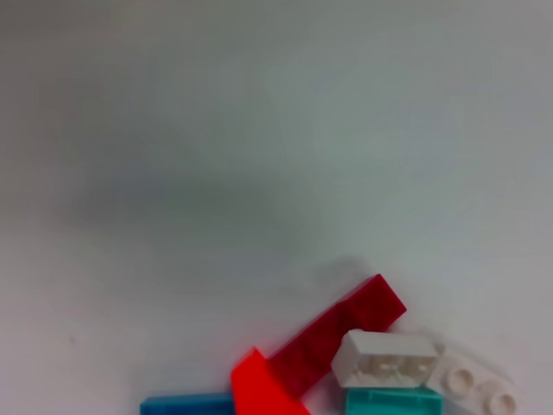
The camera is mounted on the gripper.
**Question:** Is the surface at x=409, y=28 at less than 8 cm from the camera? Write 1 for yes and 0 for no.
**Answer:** 0

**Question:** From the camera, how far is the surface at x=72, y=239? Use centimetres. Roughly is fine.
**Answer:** approximately 19 cm

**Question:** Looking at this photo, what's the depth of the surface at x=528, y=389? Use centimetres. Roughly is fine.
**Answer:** approximately 18 cm

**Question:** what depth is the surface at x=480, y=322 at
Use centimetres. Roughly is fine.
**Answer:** approximately 18 cm

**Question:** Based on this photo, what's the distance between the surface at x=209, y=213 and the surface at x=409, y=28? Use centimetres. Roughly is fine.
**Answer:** approximately 10 cm

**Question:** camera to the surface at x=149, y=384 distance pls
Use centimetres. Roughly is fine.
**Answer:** approximately 19 cm

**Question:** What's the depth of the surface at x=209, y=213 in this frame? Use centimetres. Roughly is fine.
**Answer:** approximately 19 cm

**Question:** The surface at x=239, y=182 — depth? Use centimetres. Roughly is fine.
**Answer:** approximately 19 cm

